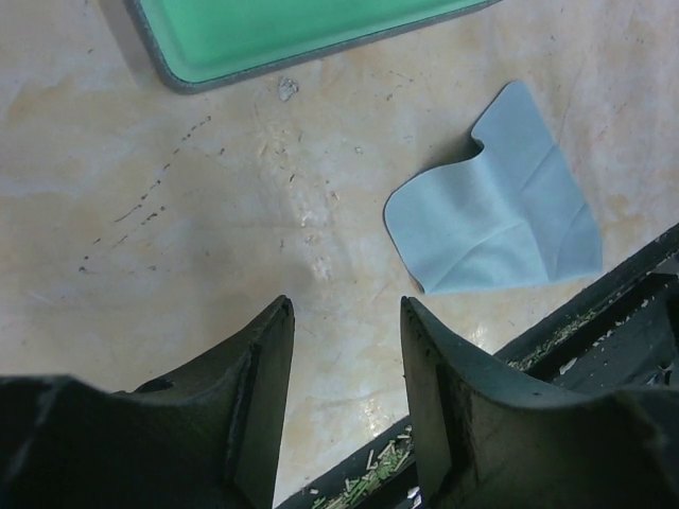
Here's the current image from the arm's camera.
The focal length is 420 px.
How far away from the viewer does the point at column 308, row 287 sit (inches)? 6.9
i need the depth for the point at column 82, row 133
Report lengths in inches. 5.1
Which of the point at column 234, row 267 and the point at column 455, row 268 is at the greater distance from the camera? point at column 455, row 268
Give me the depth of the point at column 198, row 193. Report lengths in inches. 5.9
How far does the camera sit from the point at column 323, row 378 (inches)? 7.3
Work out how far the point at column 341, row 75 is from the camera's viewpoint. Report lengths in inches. 6.7
